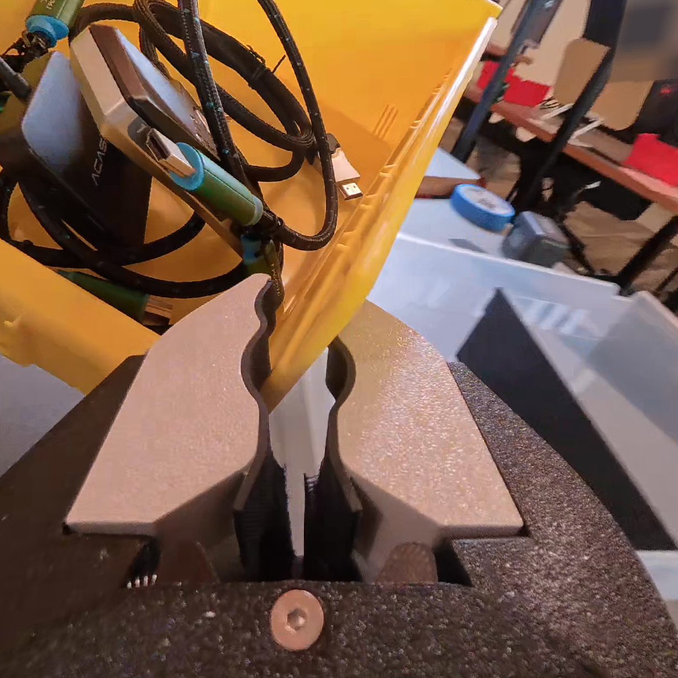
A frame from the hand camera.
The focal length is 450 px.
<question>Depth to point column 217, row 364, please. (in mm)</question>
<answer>91 millimeters</answer>
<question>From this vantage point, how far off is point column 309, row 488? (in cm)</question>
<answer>25.3 centimeters</answer>
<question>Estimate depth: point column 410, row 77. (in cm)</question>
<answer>28.8 centimeters</answer>
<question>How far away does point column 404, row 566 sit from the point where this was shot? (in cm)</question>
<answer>6.1 centimeters</answer>
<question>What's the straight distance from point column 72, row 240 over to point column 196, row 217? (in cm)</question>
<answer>5.0 centimeters</answer>
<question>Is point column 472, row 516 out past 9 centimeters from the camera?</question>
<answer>no</answer>
